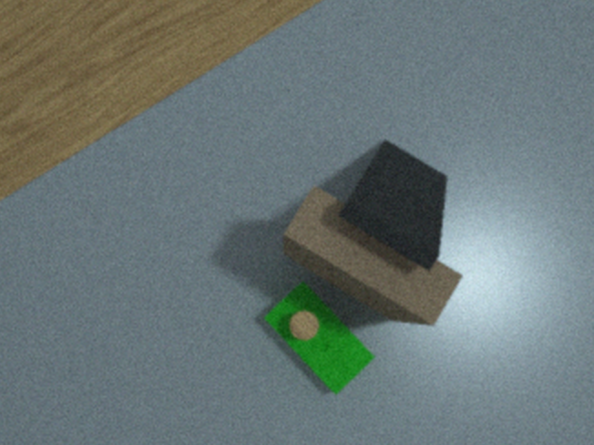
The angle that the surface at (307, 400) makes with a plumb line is 90 degrees.
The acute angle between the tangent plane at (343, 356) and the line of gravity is 90 degrees.
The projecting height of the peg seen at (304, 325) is 3.3 centimetres.
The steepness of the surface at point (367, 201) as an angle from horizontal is 65 degrees.
